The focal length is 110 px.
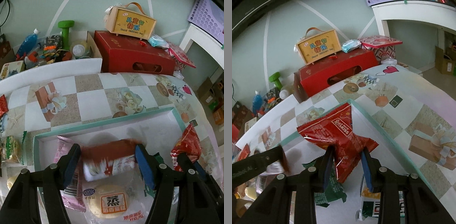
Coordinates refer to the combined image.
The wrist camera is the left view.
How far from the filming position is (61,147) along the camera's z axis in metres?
0.130

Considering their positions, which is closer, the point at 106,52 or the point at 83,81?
the point at 83,81

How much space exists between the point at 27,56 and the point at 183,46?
0.844m

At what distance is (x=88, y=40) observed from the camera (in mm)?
393

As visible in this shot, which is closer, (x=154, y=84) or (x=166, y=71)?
(x=154, y=84)

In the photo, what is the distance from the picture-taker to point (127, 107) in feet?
0.738

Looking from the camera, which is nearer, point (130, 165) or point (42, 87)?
point (130, 165)

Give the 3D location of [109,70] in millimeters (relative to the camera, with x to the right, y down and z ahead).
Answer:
(-8, -133, 324)

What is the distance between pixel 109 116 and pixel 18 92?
0.235 metres

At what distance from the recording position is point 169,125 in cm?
21.9

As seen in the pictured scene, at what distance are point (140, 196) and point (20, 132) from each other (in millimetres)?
255

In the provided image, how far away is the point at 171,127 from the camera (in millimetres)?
218

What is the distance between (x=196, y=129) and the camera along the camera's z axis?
0.216 metres

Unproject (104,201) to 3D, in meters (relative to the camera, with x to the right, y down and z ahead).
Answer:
(-0.008, 0.100, 0.087)

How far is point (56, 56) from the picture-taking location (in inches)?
12.52

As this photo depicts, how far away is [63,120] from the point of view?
182 millimetres

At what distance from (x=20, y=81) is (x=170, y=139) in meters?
0.394
